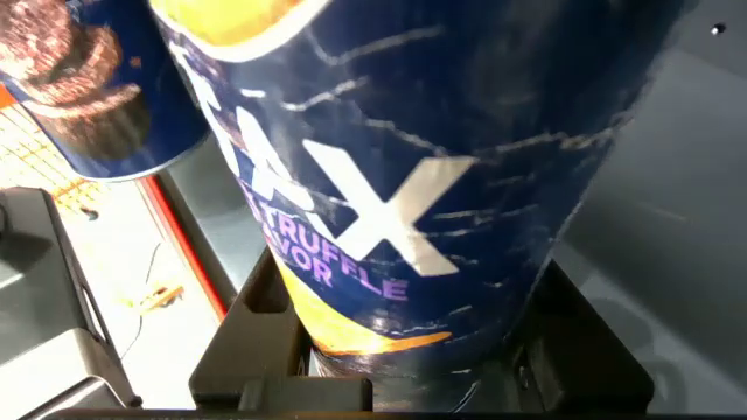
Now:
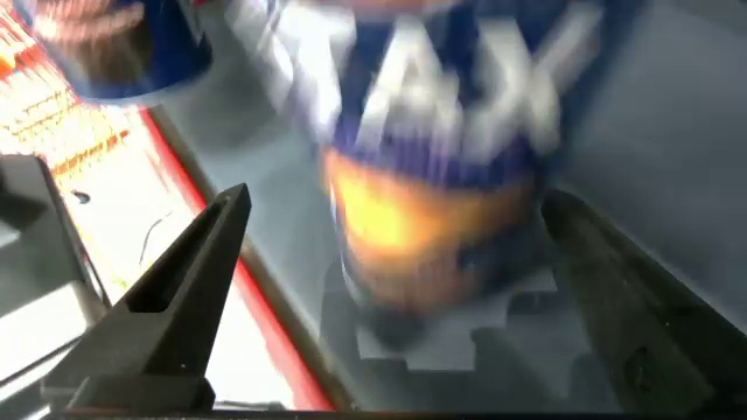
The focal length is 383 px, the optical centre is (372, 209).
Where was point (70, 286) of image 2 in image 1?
[72, 333]
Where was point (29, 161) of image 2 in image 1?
[35, 198]
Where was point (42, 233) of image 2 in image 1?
[43, 276]
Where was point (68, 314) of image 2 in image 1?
[67, 361]
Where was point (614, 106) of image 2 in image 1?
[635, 167]
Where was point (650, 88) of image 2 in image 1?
[673, 147]
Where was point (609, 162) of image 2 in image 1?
[632, 231]
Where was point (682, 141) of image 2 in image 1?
[710, 209]
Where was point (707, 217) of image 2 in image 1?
[743, 297]
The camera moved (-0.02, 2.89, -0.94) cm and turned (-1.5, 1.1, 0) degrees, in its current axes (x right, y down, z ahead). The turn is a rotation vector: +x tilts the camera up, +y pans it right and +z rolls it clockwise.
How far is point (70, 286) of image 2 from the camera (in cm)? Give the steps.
In image 1: (72, 333)
Lens distortion: small
Corrected for the turn = (72, 333) rotated by (1.5, -1.1, 0) degrees = (62, 324)
Disparity in y = 324 − 286 = 38 px
Pixels from centre = 324 − 209 = 115 px
Depth = (focal length × move down − pixels from centre × move ahead) / disparity = (383 × 2.89 − 115 × (-0.94)) / 38 = (1106.87 − (-108.1)) / 38 = 1214.97 / 38 = 32.0 cm
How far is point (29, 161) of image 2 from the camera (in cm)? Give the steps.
In image 1: (35, 198)
Lens distortion: small
Corrected for the turn = (35, 198) rotated by (1.5, -1.1, 0) degrees = (21, 188)
Disparity in y = 188 − 161 = 27 px
Pixels from centre = 188 − 209 = -21 px
Depth = (focal length × move down − pixels from centre × move ahead) / disparity = (383 × 2.89 − (-21) × (-0.94)) / 27 = (1106.87 − 19.74) / 27 = 1087.13 / 27 = 40.3 cm
